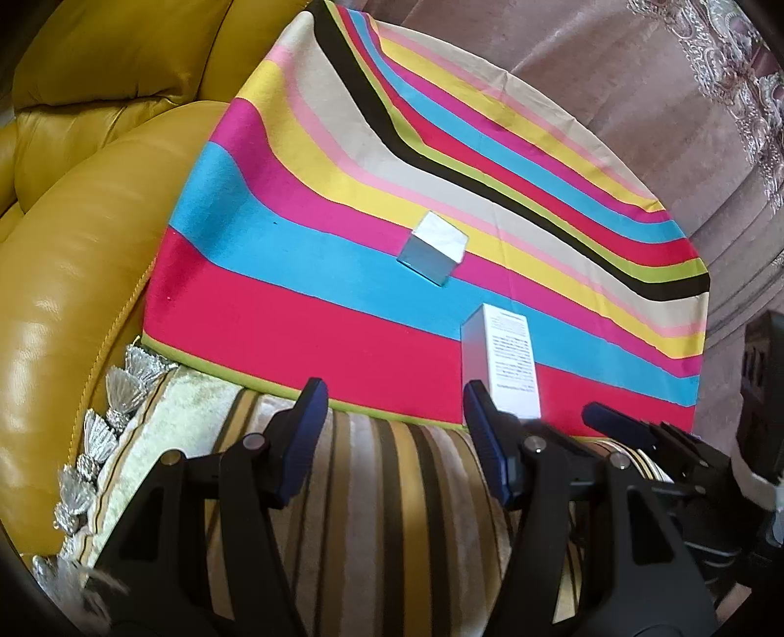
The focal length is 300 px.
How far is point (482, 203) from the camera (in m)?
0.365
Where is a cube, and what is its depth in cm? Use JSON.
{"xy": [434, 248], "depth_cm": 22.8}
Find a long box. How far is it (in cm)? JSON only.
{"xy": [505, 363], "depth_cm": 18.8}
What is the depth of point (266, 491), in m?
0.060
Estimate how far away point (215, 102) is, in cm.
26.1
